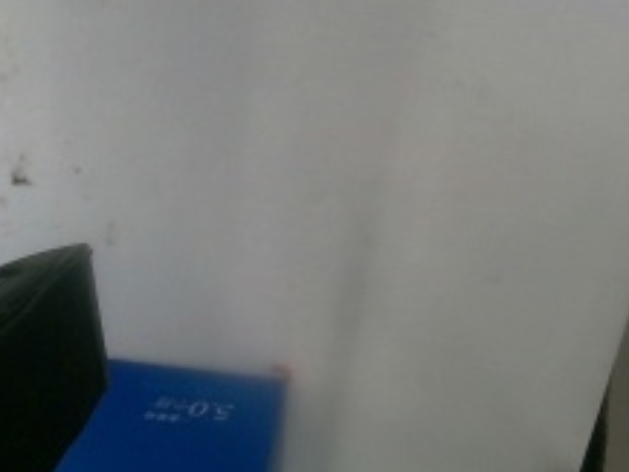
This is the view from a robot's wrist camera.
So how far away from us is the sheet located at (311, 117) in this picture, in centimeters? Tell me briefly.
24.2 cm from the camera.
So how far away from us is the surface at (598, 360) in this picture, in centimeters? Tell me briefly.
27.1 cm from the camera.
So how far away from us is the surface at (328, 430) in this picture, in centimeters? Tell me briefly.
29.5 cm from the camera.
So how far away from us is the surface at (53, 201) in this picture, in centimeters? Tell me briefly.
26.2 cm from the camera.
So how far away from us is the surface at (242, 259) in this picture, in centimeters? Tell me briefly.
26.6 cm from the camera.
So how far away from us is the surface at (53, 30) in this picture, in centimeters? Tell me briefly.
23.8 cm from the camera.
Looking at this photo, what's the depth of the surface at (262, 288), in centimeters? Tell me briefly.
It's about 27.0 cm away.
